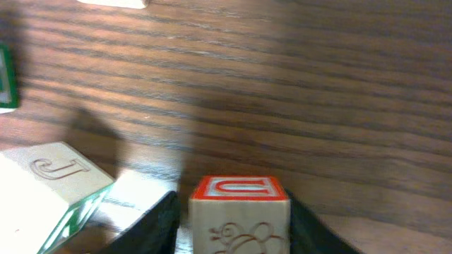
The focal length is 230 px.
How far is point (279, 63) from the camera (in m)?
0.097
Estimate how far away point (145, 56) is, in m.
0.099
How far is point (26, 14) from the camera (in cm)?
10.1
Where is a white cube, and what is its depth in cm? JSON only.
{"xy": [239, 204], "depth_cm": 6.9}
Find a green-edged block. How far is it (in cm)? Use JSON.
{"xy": [11, 94], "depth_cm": 10.0}
